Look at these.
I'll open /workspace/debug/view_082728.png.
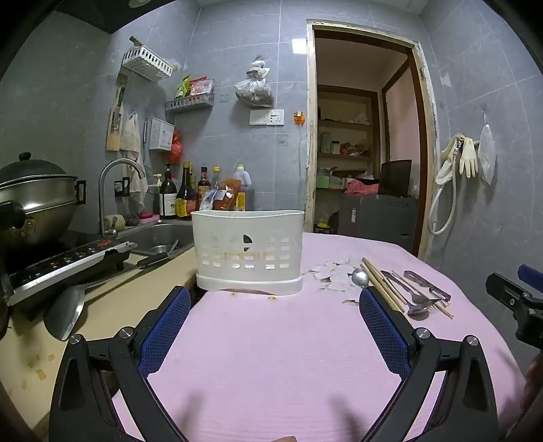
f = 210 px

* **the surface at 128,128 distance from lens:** 25.4 in.
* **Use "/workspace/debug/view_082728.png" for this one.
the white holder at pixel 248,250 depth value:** 12.4 in.
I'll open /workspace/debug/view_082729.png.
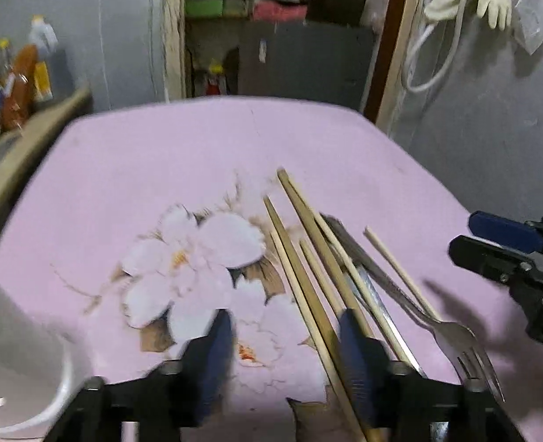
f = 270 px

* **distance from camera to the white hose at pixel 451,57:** 23.0 in.
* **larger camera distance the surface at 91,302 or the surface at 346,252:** The surface at 346,252.
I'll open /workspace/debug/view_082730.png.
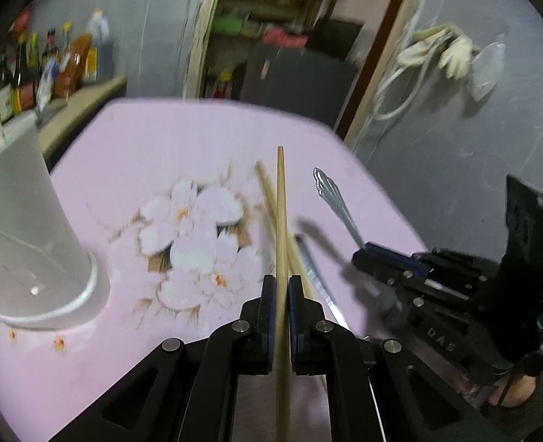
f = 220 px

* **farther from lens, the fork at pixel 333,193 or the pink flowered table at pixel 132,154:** The pink flowered table.
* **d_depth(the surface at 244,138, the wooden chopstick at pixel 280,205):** 6.0 in.
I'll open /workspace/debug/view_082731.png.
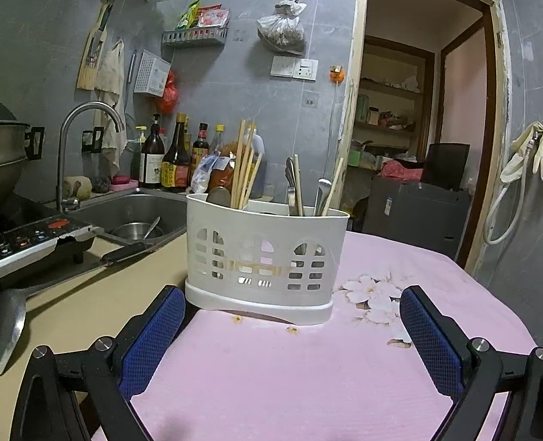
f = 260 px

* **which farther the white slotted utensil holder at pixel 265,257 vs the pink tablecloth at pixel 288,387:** The white slotted utensil holder.
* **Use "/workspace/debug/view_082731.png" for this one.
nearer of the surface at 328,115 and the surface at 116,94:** The surface at 116,94.
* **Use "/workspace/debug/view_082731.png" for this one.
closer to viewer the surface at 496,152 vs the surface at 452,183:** The surface at 496,152.
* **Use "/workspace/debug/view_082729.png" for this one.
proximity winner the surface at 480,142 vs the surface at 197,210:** The surface at 197,210.
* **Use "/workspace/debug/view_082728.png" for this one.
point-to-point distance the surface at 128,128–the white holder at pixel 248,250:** 31.7 in.
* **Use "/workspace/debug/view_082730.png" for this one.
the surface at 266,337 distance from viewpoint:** 3.0 in.
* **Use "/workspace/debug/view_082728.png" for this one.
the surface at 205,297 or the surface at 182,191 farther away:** The surface at 182,191.
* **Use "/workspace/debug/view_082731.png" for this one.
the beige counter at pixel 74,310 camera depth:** 8.6 in.
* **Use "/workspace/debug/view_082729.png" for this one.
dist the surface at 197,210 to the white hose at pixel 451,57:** 34.6 in.
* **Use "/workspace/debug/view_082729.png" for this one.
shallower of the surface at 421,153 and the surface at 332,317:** The surface at 332,317.
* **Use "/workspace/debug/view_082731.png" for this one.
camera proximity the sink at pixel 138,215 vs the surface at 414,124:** The sink at pixel 138,215.
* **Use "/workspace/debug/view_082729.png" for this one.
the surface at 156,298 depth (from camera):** 5.7 in.
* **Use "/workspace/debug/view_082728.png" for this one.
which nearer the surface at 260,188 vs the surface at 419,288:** The surface at 419,288.
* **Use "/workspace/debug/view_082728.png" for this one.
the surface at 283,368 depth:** 6.7 in.
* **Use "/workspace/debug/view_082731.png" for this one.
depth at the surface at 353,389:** 7.4 in.
